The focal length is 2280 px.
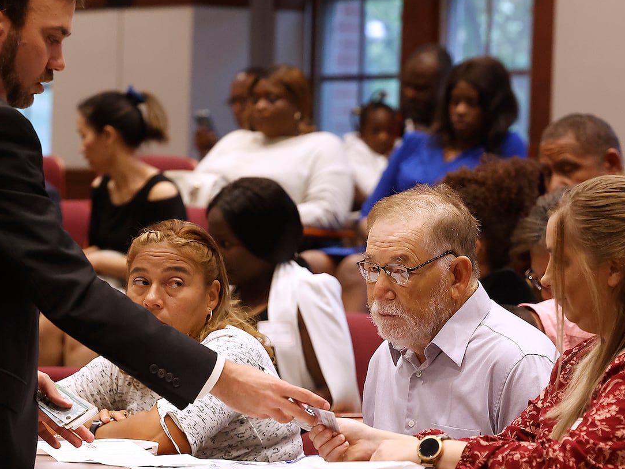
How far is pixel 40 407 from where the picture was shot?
172 inches

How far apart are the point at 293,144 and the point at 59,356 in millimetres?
2293

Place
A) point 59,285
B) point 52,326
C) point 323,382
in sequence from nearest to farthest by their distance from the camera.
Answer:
point 59,285 → point 323,382 → point 52,326

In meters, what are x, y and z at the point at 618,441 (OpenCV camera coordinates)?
(0.48, 0.32, 3.54)

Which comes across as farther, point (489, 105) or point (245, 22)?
point (245, 22)

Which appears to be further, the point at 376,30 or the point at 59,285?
the point at 376,30

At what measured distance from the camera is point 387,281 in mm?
4894

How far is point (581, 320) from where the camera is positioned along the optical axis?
4003 mm

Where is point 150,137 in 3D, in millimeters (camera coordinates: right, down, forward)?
(-781, -468, 10988)

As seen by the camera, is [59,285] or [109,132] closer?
[59,285]

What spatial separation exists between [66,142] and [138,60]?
1.25 meters

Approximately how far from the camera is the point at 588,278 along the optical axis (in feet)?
12.9

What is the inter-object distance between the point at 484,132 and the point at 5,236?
5905mm

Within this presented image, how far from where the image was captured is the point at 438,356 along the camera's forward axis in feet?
16.5

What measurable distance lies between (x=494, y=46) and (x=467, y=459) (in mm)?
11937

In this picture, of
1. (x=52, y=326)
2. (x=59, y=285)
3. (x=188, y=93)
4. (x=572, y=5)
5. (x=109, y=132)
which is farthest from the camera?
(x=188, y=93)

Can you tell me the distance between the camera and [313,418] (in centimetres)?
413

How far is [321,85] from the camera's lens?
58.3 feet

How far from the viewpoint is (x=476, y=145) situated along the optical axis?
9614mm

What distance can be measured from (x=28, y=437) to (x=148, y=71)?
1346cm

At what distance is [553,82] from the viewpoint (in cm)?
1360

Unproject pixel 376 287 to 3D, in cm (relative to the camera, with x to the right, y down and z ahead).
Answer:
(14, 11, 491)

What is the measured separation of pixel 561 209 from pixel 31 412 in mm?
1026
